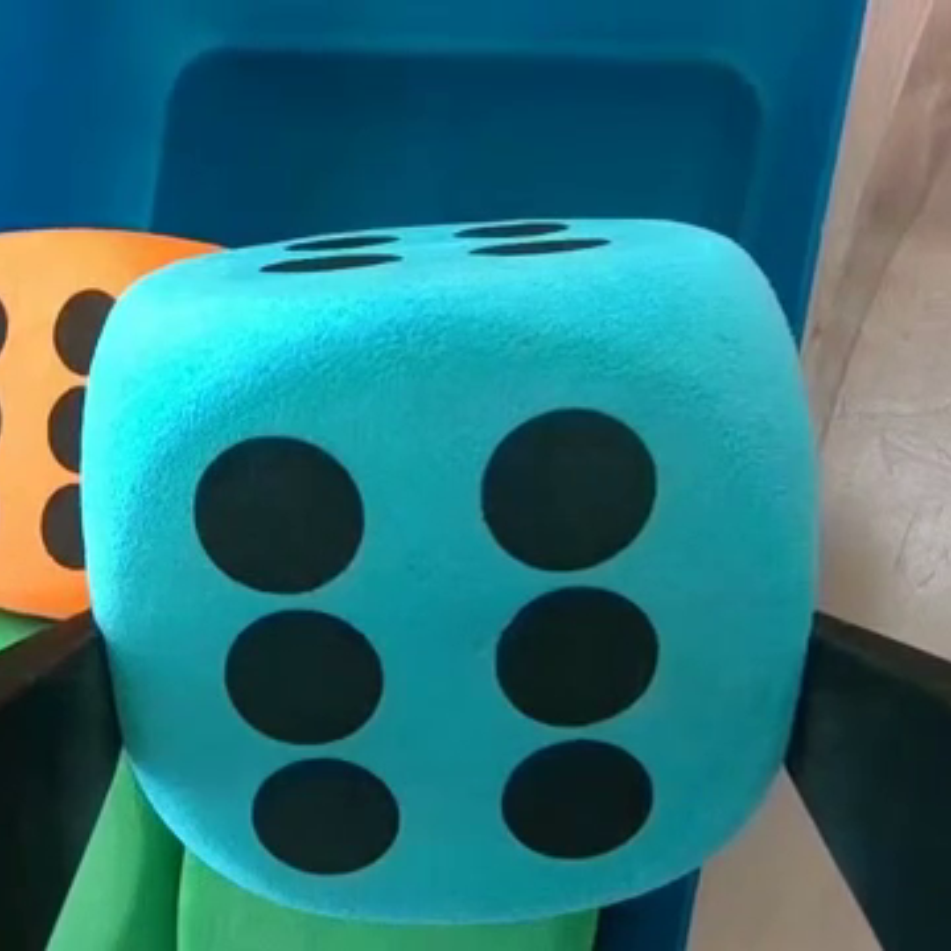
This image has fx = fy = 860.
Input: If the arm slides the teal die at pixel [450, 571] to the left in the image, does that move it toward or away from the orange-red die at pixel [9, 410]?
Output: toward
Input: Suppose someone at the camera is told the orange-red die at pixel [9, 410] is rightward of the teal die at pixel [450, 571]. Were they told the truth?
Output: no
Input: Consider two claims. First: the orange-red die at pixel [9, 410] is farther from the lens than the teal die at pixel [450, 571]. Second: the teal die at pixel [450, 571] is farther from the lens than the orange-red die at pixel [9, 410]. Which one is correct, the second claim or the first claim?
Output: the first claim
